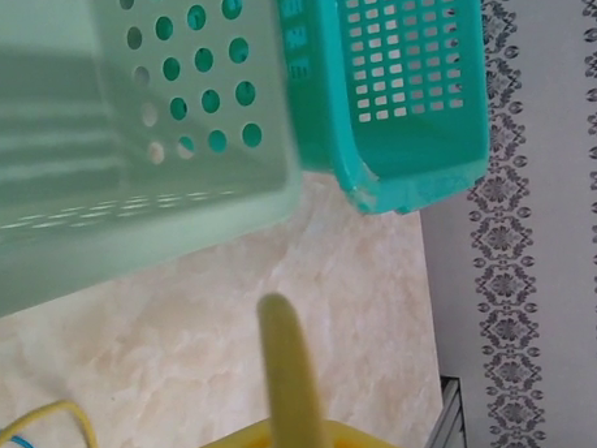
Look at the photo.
1. Which of the two, the spot at (237, 324) or the spot at (176, 94), is further from the camera?
The spot at (237, 324)
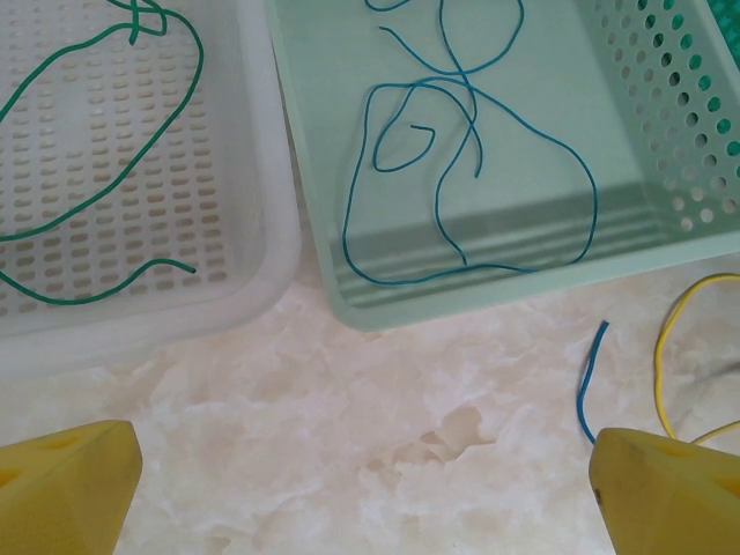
2. Which of the two, the spot at (214, 348) or the spot at (193, 335), is further from the camera?
The spot at (214, 348)
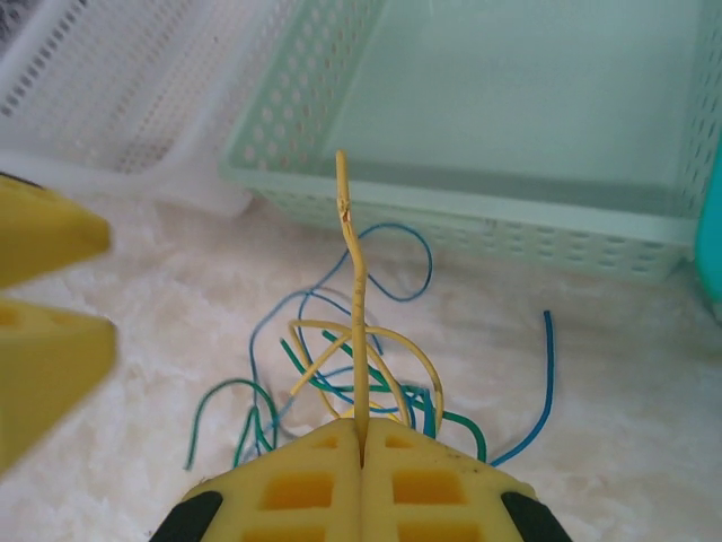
3. Which of the two, the spot at (141, 76) or the spot at (526, 281), is further from the camera?
The spot at (141, 76)
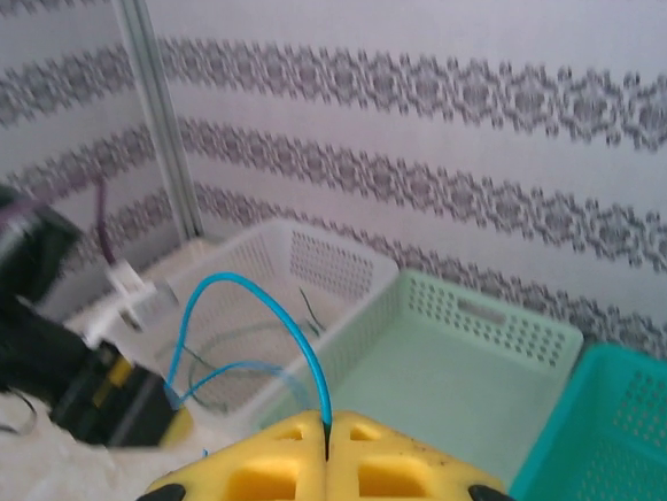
4. Which of the two, the spot at (535, 32) or the spot at (478, 212), is further from the camera?
The spot at (478, 212)
